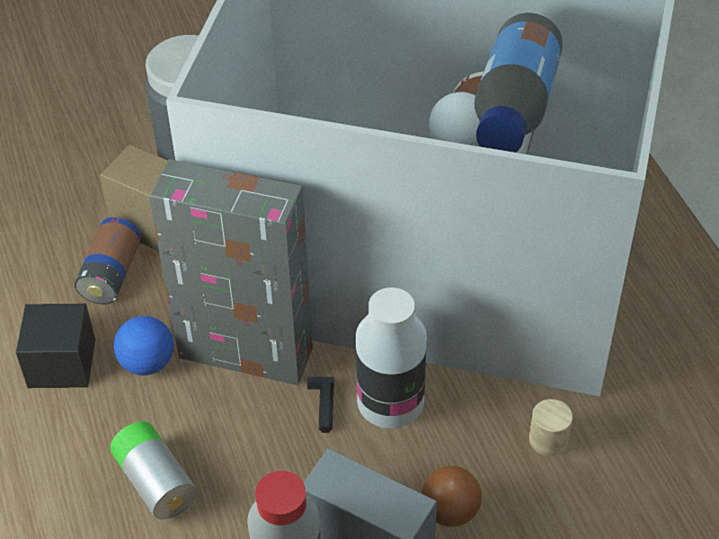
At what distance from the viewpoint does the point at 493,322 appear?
94.8 cm

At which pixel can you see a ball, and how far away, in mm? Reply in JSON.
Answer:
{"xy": [455, 119], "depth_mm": 911}

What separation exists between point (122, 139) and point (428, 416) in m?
0.378

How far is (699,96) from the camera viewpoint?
2.143 meters

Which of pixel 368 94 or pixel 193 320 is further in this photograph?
pixel 368 94

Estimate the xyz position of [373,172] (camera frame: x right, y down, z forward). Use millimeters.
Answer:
(9, -62, 865)

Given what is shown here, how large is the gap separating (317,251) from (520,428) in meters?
0.190

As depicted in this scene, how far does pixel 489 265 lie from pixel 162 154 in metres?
0.296

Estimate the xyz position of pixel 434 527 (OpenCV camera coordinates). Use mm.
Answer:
(49, 167, 888)

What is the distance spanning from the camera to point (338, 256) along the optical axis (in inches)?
36.85

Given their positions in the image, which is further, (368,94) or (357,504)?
(368,94)

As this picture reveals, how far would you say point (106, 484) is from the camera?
937mm

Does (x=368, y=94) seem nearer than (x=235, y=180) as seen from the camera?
No

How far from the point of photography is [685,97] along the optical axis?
2142mm

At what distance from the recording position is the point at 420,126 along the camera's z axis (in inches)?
43.20

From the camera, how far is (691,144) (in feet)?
6.805

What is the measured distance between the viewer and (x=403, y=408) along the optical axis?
37.33 inches

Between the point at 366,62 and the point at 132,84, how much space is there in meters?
0.249
